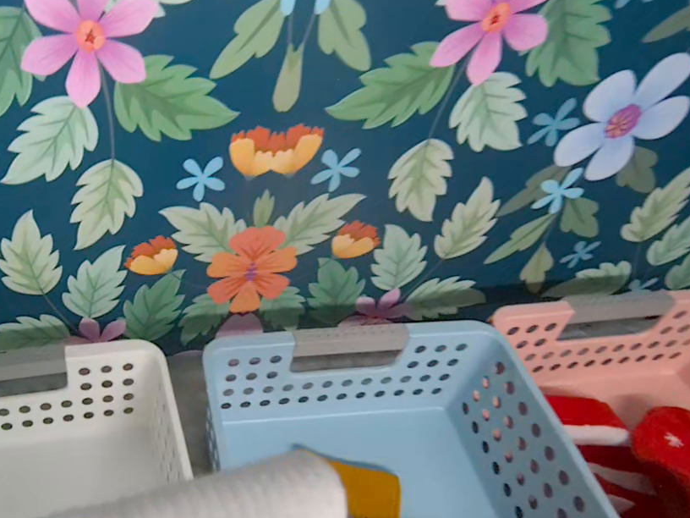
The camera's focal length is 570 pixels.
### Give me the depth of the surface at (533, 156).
Approx. 18.9 inches

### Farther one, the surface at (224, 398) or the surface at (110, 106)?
The surface at (224, 398)

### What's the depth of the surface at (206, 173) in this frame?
Approx. 14.7 inches

